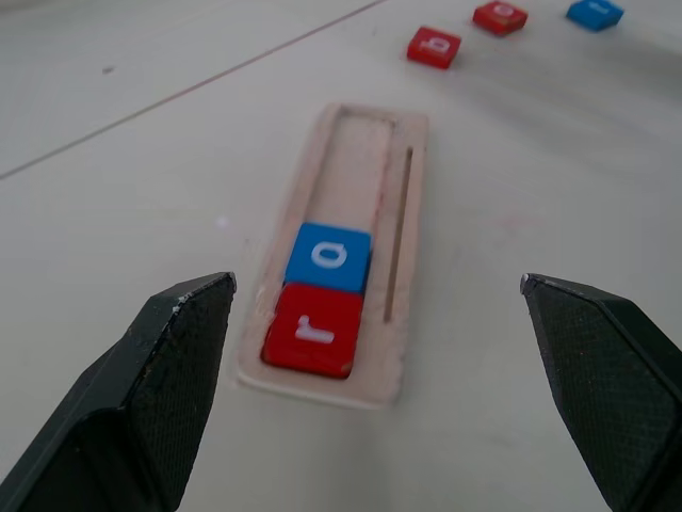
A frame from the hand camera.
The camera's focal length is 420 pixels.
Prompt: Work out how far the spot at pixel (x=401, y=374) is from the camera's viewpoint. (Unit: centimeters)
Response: The camera is 13.9 centimeters from the spot at pixel (x=401, y=374).

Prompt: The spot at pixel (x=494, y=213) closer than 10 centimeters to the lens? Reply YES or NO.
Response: NO

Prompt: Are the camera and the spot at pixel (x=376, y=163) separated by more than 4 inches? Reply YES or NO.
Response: YES

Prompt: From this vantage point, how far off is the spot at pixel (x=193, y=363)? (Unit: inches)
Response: The camera is 3.0 inches from the spot at pixel (x=193, y=363).

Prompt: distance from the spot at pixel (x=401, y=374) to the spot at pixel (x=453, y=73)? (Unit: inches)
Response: Best guess: 7.8 inches.

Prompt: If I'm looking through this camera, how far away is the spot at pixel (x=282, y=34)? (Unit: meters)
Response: Close to 0.266 meters.

